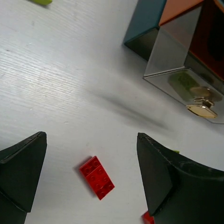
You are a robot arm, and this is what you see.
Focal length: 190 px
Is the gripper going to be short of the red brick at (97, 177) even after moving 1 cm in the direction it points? yes
